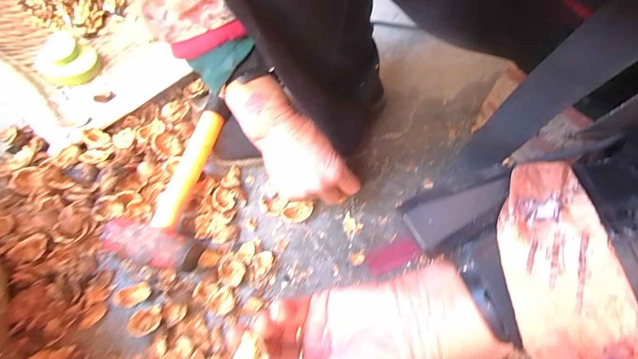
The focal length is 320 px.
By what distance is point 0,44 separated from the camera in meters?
0.419

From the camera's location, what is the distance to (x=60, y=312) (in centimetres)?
31.9

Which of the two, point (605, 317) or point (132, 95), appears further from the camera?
point (132, 95)

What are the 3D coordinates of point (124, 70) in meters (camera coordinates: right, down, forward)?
(-0.270, -0.150, 0.443)

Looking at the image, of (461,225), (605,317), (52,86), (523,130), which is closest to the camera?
(605,317)

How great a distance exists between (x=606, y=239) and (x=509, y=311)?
5.0 cm

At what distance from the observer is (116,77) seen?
0.433 metres

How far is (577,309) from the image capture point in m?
0.135

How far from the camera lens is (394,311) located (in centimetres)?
18.4

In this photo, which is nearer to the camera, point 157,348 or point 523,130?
point 523,130

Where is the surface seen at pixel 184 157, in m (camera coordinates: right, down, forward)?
(-0.149, -0.025, 0.355)

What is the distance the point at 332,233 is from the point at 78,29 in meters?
0.477

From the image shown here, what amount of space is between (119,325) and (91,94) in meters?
0.293

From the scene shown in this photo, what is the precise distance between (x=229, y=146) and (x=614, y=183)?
0.345 meters

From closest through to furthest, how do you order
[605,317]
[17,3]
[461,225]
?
[605,317] → [461,225] → [17,3]

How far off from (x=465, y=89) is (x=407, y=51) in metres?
0.102

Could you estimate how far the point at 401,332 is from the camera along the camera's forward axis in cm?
17.5

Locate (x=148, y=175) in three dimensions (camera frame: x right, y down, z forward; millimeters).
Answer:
(-203, -5, 382)

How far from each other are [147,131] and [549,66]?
1.347 feet

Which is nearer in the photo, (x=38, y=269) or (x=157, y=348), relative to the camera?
(x=157, y=348)

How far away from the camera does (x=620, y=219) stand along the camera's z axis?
0.135m

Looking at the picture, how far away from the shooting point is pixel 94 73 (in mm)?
433

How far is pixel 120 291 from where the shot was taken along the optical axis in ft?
1.073
